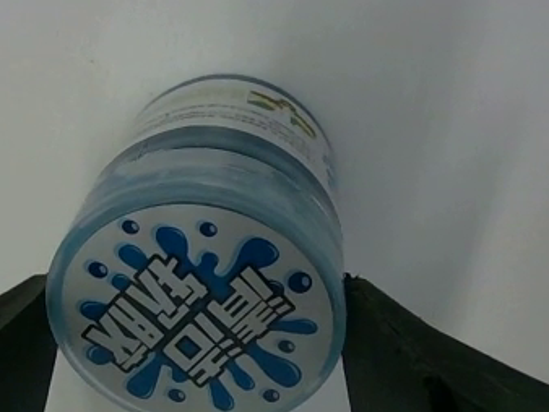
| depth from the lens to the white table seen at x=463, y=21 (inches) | 7 |
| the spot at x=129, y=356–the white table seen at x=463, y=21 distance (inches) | 5 |
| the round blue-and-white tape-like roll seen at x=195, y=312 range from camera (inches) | 5 |
